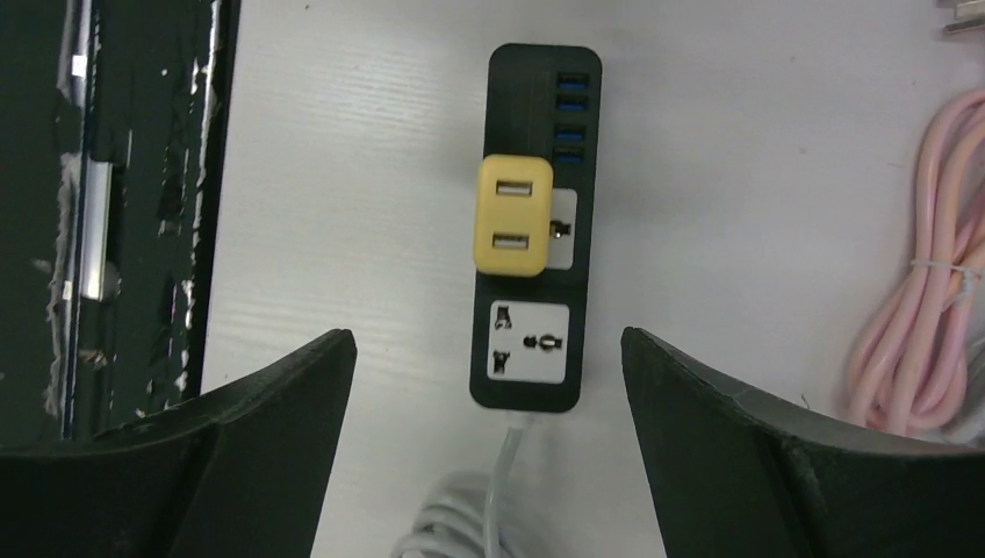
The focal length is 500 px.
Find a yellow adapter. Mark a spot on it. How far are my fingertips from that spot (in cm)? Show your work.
Where the fingertips would meet: at (484, 337), depth ≈ 15.0 cm
Yellow adapter: at (515, 177), depth ≈ 16.9 cm
Ahead = object depth − fingertip depth = 16.9 − 15.0 = 1.9 cm
Right of the fingertips ≈ 1.0 cm
Down from the fingertips ≈ -5.2 cm
Straight-line distance = √(ahead² + right² + down²) = √(1.9² + 1.0² + (-5.2)²) = 5.6 cm
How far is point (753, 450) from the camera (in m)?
0.074
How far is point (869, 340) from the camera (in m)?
0.238
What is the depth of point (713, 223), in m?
0.243
